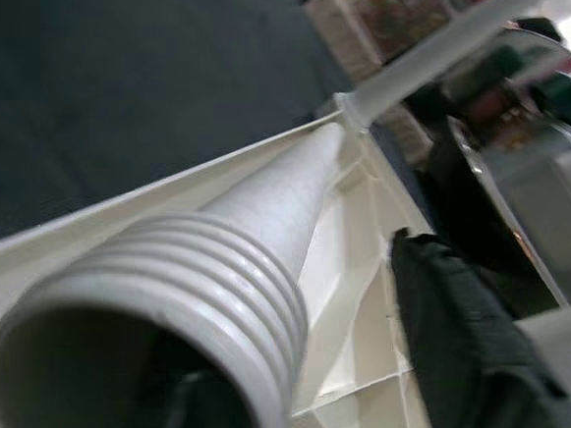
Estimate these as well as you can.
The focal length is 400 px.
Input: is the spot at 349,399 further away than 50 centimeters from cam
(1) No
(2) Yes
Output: 1
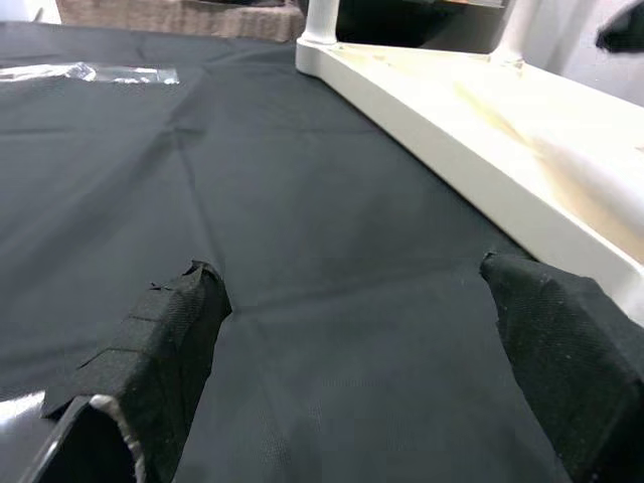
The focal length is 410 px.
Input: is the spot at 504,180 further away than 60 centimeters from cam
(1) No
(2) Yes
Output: 1
